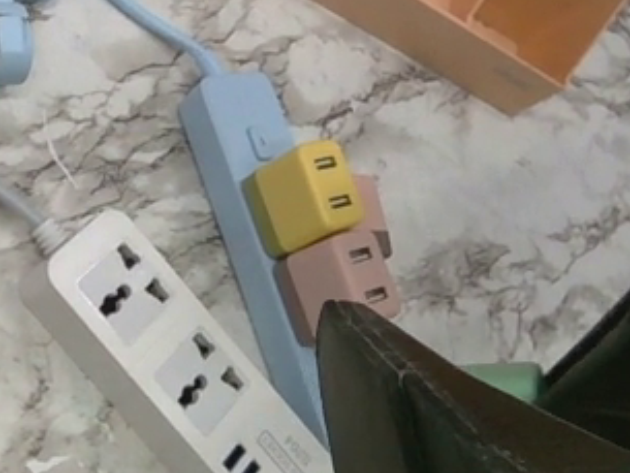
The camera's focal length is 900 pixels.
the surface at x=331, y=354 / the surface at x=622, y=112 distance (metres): 0.602
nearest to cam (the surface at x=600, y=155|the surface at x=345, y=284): surface at x=345, y=284
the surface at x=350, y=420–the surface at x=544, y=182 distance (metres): 0.503
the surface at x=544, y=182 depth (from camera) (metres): 0.612
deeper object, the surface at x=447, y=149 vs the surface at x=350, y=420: surface at x=447, y=149
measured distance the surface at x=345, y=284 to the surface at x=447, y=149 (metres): 0.206
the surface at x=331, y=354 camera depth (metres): 0.144
